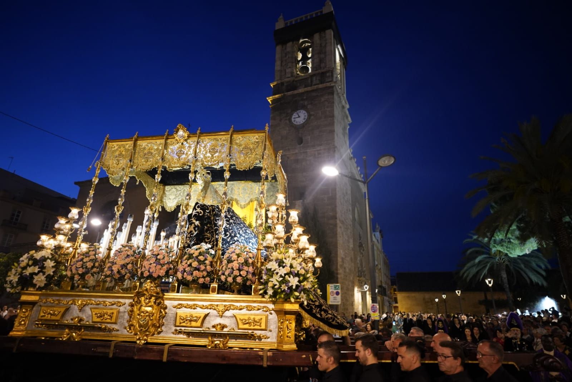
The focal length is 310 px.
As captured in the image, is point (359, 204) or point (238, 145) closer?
point (238, 145)

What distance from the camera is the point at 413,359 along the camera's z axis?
334cm

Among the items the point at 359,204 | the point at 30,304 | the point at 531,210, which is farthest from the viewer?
the point at 359,204

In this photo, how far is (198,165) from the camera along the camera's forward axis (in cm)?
894

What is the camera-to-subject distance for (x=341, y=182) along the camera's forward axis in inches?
787

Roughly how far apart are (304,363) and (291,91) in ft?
64.7

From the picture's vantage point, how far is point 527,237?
16203mm

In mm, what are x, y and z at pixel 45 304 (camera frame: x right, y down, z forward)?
(-4417, 2092, 5637)

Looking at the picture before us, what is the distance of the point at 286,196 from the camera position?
11211 mm

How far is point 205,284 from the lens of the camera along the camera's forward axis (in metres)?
5.96

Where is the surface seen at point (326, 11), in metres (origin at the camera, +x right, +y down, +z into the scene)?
(3.06, -13.38, 22.89)

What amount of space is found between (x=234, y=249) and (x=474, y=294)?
4615 centimetres

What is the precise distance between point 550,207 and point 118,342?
619 inches

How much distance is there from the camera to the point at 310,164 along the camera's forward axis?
64.0 feet

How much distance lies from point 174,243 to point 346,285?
40.6 ft

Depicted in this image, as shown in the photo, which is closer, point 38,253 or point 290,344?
point 290,344

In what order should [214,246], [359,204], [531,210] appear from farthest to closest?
[359,204] → [531,210] → [214,246]

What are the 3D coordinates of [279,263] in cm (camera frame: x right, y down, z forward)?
(-11, 122, 517)

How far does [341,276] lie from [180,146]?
12.5m

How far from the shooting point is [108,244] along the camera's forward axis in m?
7.62

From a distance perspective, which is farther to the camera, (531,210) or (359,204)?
(359,204)

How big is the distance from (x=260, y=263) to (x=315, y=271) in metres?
10.2

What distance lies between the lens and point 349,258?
19.9 metres
